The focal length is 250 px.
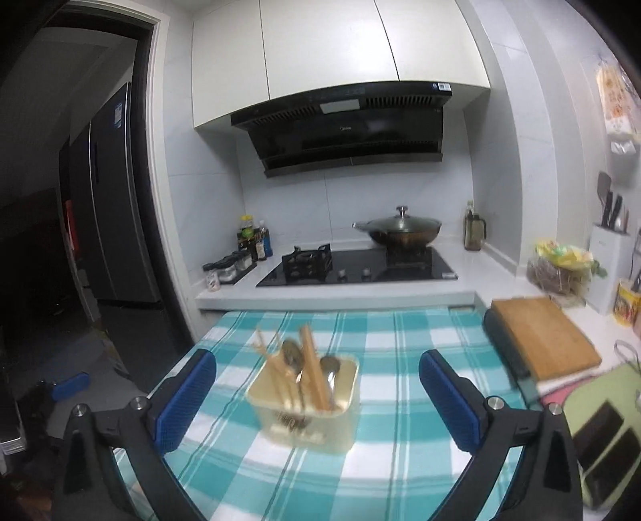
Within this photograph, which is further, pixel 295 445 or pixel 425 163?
pixel 425 163

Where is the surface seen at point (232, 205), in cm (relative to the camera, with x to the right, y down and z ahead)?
(-44.2, -37.9, 120.5)

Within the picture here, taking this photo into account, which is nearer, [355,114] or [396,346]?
[396,346]

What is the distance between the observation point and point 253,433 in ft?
1.282

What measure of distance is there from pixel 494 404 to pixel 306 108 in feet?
3.388

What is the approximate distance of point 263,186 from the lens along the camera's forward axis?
1286mm

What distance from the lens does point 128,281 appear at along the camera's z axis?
3.096 ft

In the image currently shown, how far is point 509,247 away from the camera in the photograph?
733 mm

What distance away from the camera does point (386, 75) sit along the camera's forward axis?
0.641m

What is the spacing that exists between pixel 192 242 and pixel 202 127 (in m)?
0.546

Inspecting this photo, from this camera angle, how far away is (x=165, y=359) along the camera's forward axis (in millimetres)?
1056

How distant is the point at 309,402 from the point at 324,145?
102.1cm

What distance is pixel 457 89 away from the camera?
640 mm

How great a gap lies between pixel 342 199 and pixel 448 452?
116.6 centimetres

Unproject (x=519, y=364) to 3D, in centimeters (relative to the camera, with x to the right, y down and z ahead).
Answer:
(41.2, 17.7, 34.9)

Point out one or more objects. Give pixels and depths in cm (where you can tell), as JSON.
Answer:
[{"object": "holder", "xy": [307, 403], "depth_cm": 38.8}, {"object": "board", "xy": [545, 336]}]

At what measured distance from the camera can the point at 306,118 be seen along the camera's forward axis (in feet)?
2.986

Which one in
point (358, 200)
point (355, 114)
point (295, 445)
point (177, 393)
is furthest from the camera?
point (358, 200)
